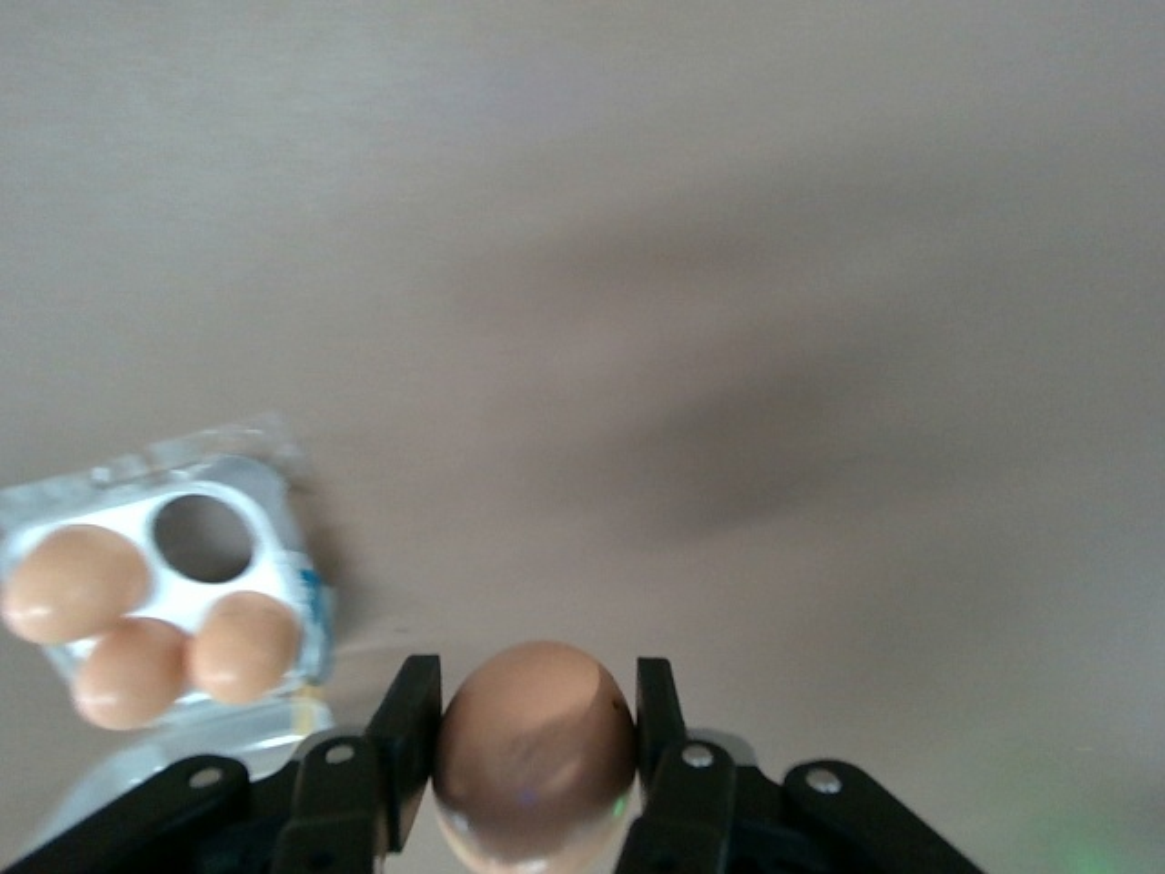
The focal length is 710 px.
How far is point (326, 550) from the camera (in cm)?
31.4
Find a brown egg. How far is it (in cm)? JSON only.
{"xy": [82, 578], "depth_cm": 25.6}
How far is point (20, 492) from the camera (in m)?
0.292
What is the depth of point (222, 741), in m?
0.316
